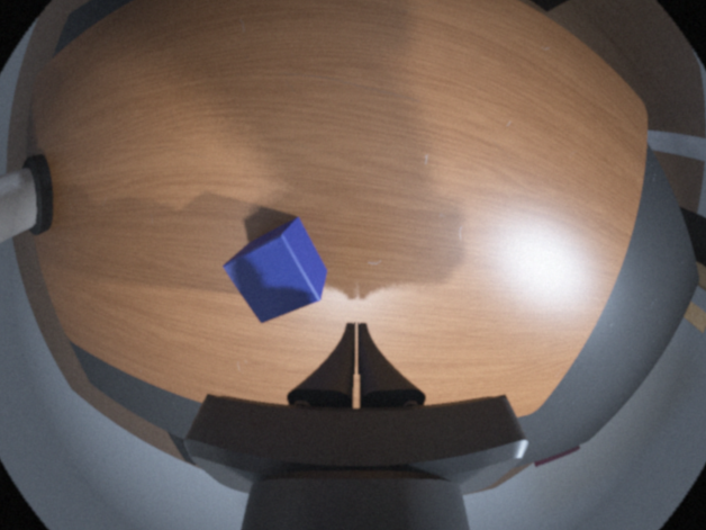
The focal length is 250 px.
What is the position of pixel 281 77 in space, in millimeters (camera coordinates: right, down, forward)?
(-38, -99, 102)

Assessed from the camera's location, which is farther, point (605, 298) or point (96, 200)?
point (605, 298)

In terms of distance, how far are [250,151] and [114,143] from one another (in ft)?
0.396

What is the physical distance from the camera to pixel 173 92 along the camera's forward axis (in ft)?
0.326

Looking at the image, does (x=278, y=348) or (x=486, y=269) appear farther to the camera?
(x=278, y=348)

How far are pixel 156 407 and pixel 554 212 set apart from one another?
0.472 metres

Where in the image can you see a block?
(278,271)

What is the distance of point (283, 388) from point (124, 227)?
18.3cm

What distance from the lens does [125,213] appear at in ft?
0.418

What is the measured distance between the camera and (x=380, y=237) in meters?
0.138

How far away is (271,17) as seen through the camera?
8.6 centimetres

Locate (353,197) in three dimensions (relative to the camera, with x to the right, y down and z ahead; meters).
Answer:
(0.000, -0.036, 0.129)

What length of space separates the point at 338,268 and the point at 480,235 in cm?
8.8

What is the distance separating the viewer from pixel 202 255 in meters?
0.141

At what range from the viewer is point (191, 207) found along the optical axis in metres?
0.129

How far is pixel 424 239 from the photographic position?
0.138 metres

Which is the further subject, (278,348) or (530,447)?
(530,447)

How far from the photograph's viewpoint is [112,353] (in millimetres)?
188
